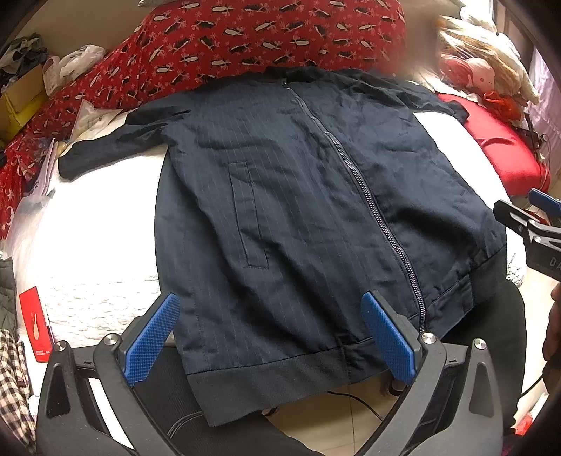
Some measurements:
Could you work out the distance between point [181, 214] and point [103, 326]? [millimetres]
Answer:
Looks like 166 millimetres.
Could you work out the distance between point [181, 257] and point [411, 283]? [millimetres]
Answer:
Looks like 233 millimetres.
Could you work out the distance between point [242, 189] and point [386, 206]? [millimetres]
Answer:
Looks like 162 millimetres.
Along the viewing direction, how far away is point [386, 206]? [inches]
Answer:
The camera is 8.4 inches from point [386, 206].
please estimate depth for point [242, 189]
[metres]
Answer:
It's roughly 0.231 metres from the lens.
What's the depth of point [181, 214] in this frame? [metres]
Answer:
About 0.221 metres.
